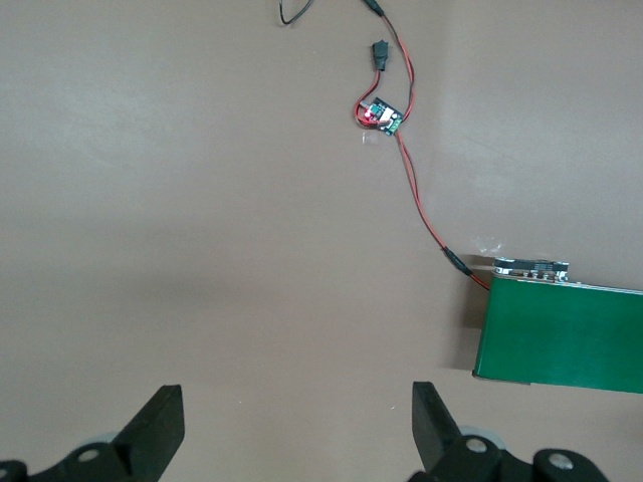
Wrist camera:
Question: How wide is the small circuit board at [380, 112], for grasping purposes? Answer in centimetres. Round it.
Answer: 3 centimetres.

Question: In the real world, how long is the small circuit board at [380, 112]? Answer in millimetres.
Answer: 53 millimetres.

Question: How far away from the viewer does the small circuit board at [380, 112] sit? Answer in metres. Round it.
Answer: 0.56 metres.

